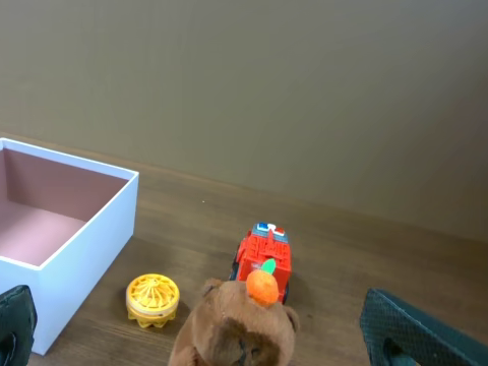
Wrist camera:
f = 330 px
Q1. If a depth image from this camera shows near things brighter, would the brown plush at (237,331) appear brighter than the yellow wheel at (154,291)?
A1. yes

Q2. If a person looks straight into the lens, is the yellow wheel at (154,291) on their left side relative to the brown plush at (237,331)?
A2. no

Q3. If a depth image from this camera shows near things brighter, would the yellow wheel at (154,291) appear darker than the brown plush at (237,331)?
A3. yes

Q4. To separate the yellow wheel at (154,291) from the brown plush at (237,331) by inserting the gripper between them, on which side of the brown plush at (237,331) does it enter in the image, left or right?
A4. left

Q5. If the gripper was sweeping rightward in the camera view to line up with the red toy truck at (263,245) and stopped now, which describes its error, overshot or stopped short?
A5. stopped short

